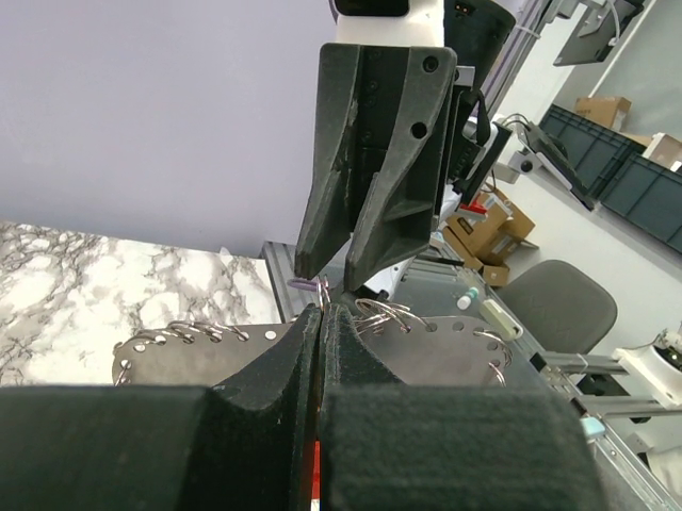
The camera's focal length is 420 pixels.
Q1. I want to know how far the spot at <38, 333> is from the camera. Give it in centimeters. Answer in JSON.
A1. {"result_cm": 47}

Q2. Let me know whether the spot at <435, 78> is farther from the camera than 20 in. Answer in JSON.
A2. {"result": false}

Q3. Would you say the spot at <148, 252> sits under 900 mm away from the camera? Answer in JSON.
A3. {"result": true}

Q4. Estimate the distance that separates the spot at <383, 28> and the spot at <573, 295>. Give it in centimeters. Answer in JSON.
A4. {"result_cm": 152}

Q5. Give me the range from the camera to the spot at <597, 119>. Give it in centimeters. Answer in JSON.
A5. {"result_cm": 255}

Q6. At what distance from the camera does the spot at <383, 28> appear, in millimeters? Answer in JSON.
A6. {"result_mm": 213}

